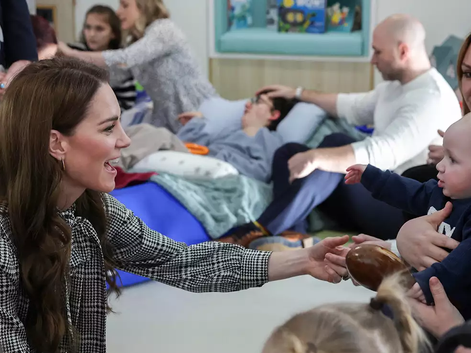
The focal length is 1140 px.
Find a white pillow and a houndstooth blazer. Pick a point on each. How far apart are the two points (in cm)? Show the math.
White pillow: pixel (184, 165), depth ≈ 387.5 cm
Houndstooth blazer: pixel (84, 294), depth ≈ 226.3 cm
Gap in the image plane ≈ 36.6 cm
Depth gap = 387.5 − 226.3 = 161.2 cm
Total distance = √(gap in the image plane² + depth gap²) = √(36.6² + 161.2²) = 165.3 cm
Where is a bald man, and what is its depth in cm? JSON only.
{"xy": [384, 150], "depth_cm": 352.3}
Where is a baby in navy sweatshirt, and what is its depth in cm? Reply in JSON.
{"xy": [469, 200], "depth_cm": 223.6}
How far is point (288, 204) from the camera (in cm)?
385.6
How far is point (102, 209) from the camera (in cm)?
228.2
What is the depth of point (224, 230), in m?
3.761
